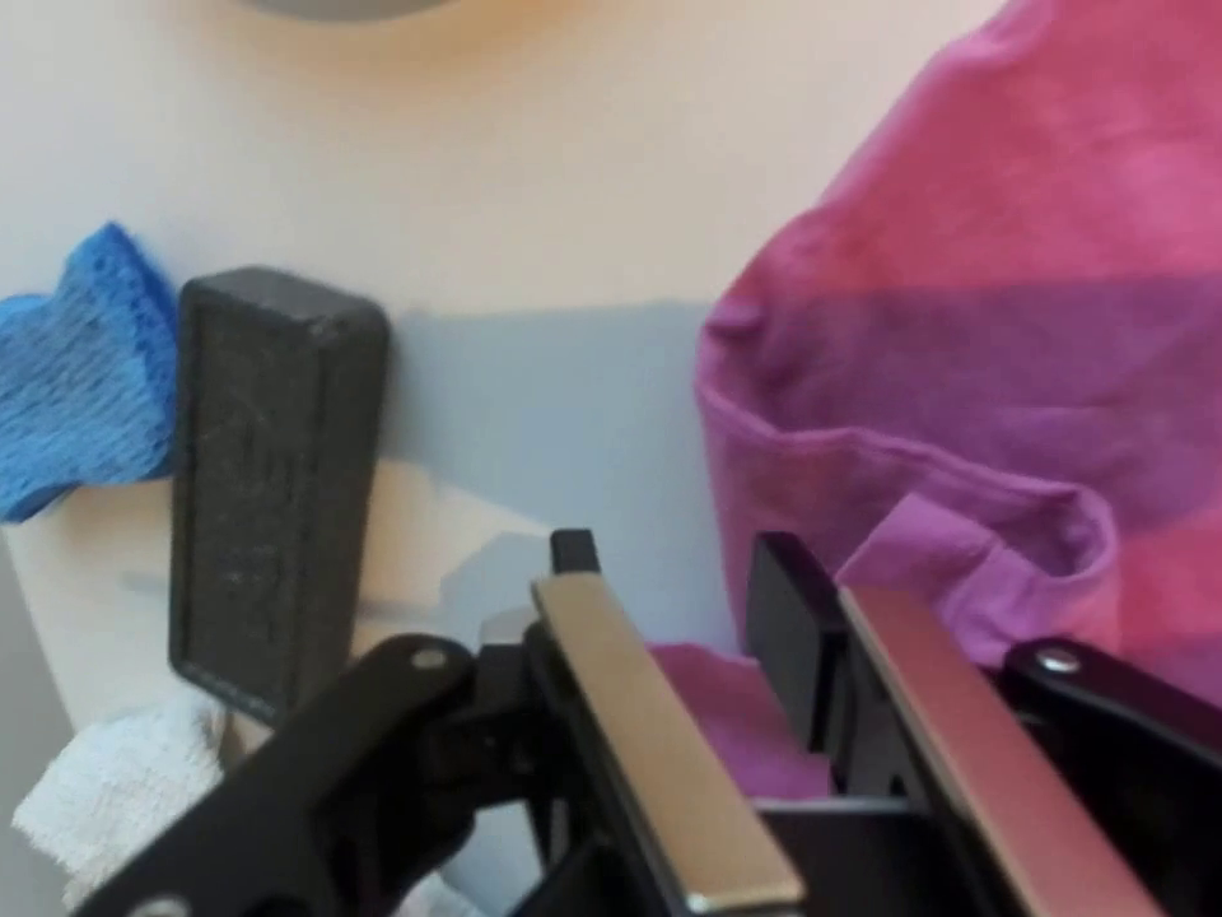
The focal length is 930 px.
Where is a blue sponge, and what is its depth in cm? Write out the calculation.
Pixel: (63, 383)
Endpoints: (32, 293), (120, 482)
Apparent size = √((120 − 32)² + (482 − 293)²) = 208 px
Physical size ≈ 6.5 cm
Depth = focal length × physical size / apparent size = 930 × 6.5 / 208 = 29.1 cm
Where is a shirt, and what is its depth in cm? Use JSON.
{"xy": [1074, 256], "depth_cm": 16.4}
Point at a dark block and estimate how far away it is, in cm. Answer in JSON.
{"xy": [266, 497], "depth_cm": 25.1}
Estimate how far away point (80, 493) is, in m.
0.339
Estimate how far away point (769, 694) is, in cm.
19.3
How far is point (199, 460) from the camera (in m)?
0.260
